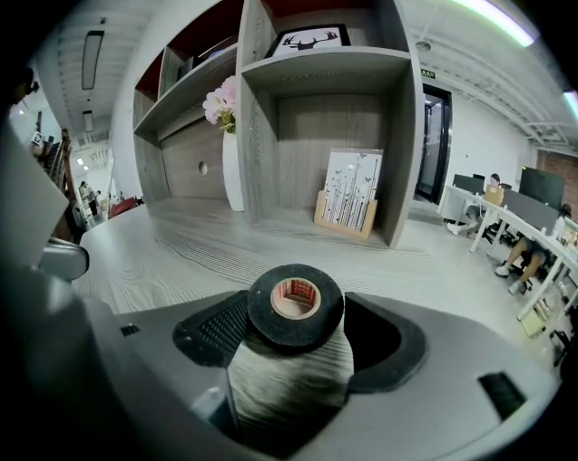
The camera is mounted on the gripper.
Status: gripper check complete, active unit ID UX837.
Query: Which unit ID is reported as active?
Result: The active unit ID is UX837.
Query: If I'm looking through this camera, how far away is point (x=310, y=315) (centimeters)? A rough figure will do. Spell it out.
Result: Eight centimetres.
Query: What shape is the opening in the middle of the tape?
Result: The opening is round.
Query: Which of these is closer to the viewer: point (x=357, y=160) or point (x=261, y=292)?
Result: Point (x=261, y=292).
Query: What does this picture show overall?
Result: A gripper's view of a roll of black tape in front of a grey wood-grain desk with shelves, in a bright office with people at desks in the background.
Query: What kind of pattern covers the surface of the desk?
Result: Wood grain
Query: So is the black tape roll at (x=297, y=306) further from the camera than 5.7 centimetres, would you say? Return a boolean.
Result: True
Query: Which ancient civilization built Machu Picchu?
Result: The Inca
